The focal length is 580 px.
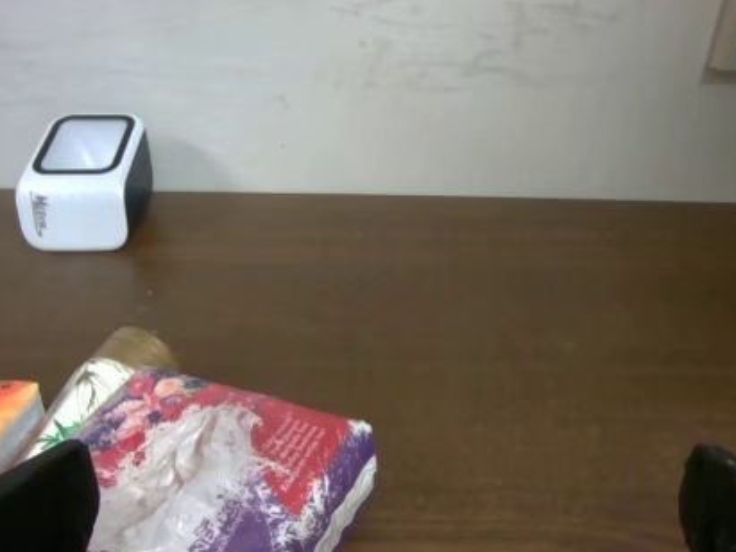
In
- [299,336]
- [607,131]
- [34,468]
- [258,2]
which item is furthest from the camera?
[607,131]

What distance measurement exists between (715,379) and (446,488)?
20.8cm

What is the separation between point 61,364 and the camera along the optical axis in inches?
15.11

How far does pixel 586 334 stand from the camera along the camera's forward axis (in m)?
0.420

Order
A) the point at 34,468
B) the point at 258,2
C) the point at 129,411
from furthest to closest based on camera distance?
the point at 258,2 → the point at 129,411 → the point at 34,468

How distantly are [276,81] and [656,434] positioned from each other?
451 millimetres

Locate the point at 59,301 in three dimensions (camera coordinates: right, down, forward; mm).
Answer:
(-234, 20, 446)

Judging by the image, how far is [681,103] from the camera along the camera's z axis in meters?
0.583

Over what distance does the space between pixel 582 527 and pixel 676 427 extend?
0.102 m

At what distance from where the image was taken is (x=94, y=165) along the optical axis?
515 millimetres

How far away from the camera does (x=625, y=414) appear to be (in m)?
0.348

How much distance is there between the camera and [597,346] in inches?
15.96

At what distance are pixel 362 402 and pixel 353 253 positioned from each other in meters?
0.188

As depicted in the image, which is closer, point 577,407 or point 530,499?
point 530,499

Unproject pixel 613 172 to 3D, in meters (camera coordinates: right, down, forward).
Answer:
(0.267, -0.112, 0.622)

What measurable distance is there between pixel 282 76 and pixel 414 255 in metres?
0.225

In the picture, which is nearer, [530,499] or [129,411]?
[129,411]

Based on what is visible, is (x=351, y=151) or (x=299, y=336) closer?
(x=299, y=336)

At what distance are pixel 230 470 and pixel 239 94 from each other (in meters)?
0.439

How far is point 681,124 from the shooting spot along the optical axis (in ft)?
1.950

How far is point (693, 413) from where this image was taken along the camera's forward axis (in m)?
0.350

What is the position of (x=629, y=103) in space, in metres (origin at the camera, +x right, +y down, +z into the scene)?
(0.268, -0.177, 0.583)

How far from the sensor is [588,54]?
1.834ft
